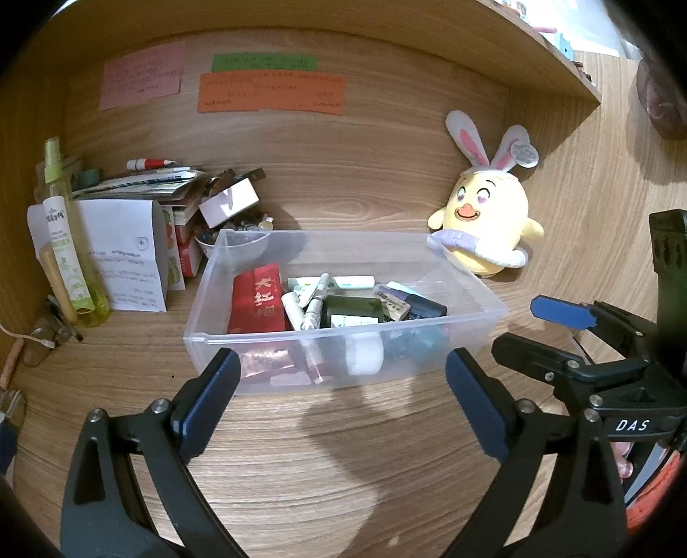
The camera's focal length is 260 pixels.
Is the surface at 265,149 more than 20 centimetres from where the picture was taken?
yes
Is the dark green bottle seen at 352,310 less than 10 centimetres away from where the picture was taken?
no
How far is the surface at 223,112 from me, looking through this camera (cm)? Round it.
29
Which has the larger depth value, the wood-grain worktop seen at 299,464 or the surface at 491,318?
surface at 491,318
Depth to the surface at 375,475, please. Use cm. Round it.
15
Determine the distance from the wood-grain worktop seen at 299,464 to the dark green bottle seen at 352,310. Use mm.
139
